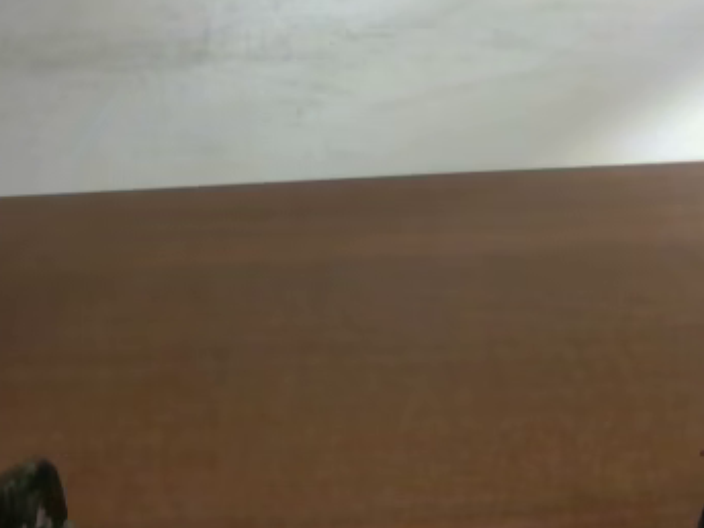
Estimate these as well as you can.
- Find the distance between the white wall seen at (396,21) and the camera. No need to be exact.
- It's about 22 inches away.
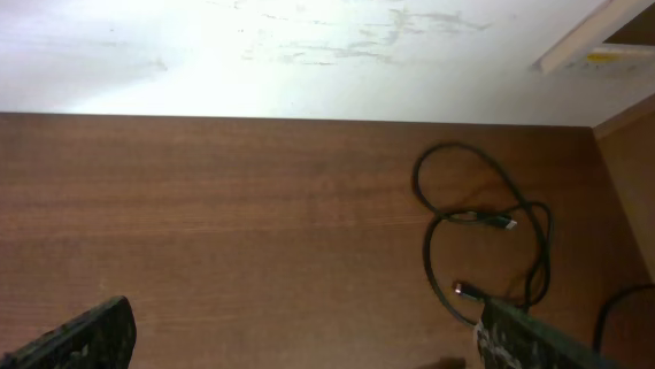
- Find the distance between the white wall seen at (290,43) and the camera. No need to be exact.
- It's about 14 inches away.
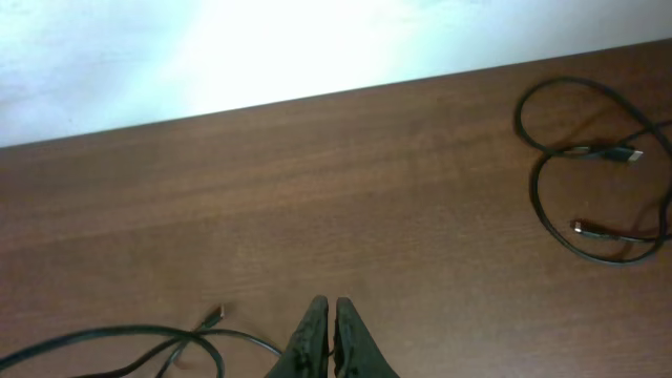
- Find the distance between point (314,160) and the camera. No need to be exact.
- It's about 18 inches away.
